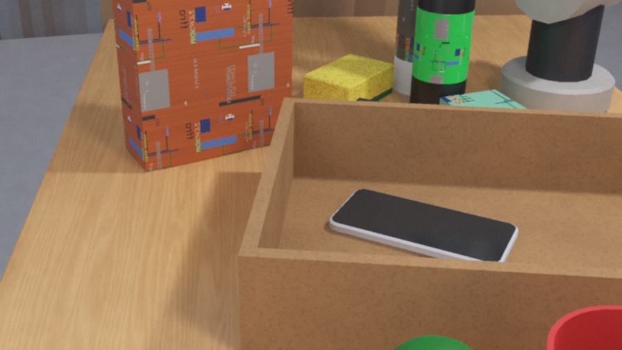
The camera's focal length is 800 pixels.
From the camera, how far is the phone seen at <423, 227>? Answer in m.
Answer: ~0.642 metres
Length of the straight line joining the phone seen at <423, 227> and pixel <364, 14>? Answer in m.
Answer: ~0.643 metres
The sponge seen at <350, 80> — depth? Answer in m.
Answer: ~0.869 metres
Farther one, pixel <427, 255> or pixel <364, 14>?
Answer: Pixel <364, 14>
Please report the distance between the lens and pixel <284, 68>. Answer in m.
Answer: ~0.771 metres
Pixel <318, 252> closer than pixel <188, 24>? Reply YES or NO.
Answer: YES
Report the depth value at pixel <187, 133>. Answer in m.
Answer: ~0.746 metres
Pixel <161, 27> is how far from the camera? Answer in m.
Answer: ~0.690 metres
